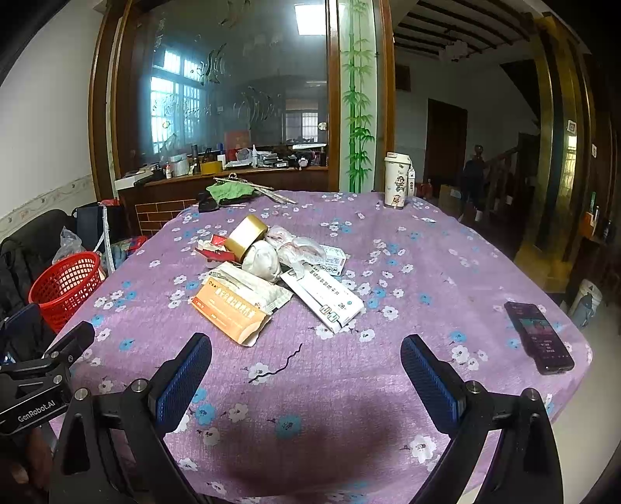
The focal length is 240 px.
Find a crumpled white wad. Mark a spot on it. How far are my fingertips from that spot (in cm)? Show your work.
Where the fingertips would meet: pixel (308, 333), depth ~ 12.9 cm
Crumpled white wad: pixel (262, 257), depth ~ 31.6 cm
Ahead = object depth - fingertip depth = 31.6 - 12.9 = 18.7 cm
Right of the fingertips ~ -6.0 cm
Down from the fingertips ~ -5.0 cm
Distance = sqrt(ahead**2 + right**2 + down**2) = sqrt(18.7**2 + (-6.0)**2 + (-5.0)**2) = 20.3 cm
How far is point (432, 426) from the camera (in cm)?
15.1
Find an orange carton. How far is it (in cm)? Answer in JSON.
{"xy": [229, 310], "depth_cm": 26.6}
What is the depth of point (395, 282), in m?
0.362
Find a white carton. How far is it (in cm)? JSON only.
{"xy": [324, 298], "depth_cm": 29.4}
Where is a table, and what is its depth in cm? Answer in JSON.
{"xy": [427, 271], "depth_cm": 38.5}
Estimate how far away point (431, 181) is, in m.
3.755
